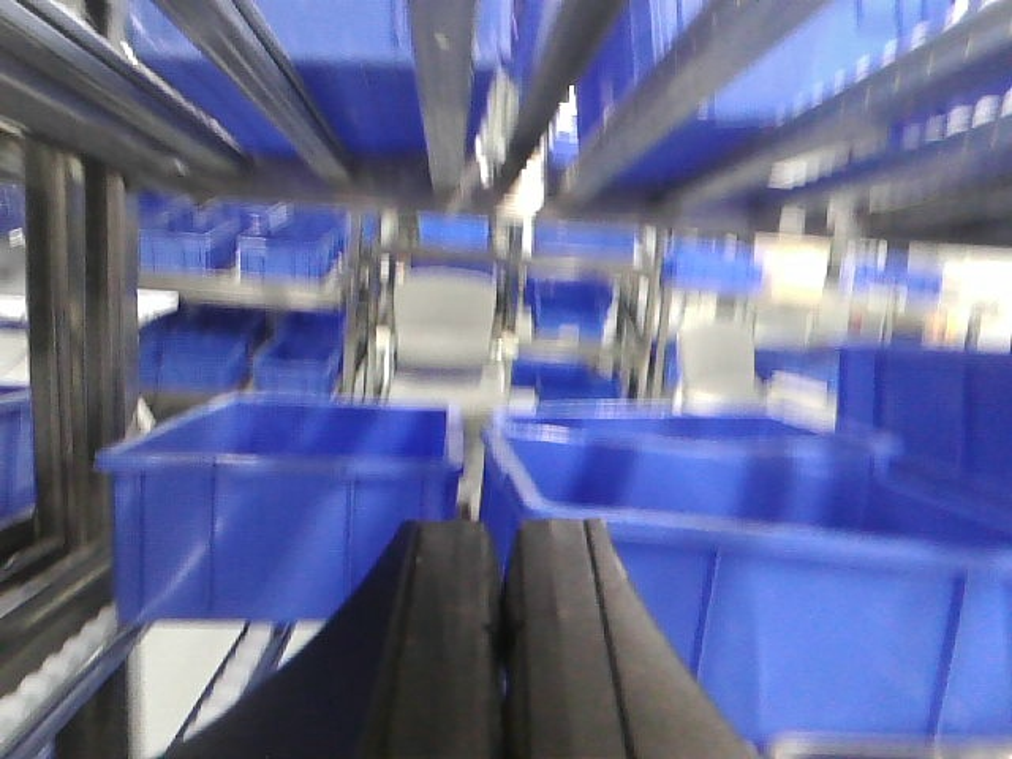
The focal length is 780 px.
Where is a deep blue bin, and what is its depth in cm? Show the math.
Pixel: (261, 505)
Edge pixels: (116, 509), (455, 506)
Apparent span = √((455 - 116)² + (509 - 506)²) = 339 px
True span ≈ 32.7 cm
Depth = focal length · true span / apparent span = 780 · 32.7 / 339 = 75.2 cm
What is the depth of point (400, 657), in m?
0.080
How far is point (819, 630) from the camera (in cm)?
57.4
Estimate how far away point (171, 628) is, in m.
0.780
